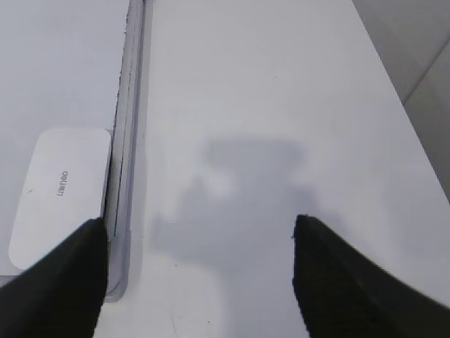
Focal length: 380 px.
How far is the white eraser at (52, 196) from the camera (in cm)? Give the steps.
Actual size ≈ 6.4 cm
Edges: (22, 190), (102, 208)
Size in pixels = sqrt((102 - 22)^2 + (208 - 190)^2) = 82 px
Depth = focal length * actual size / size in pixels = 380 * 6.4 / 82 = 29.7 cm
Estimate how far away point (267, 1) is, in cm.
55.0
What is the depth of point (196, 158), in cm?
37.8
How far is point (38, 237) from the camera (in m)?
0.276
